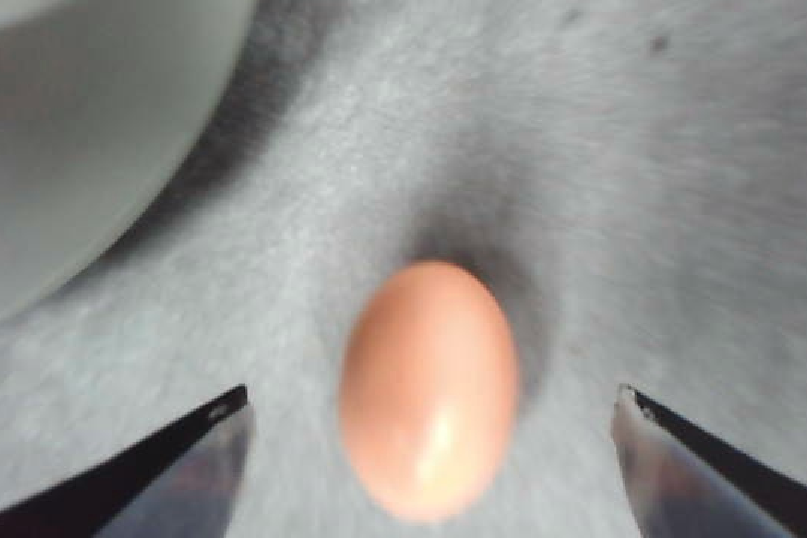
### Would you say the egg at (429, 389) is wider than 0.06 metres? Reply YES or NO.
NO

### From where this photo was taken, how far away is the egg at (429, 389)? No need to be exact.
15 centimetres

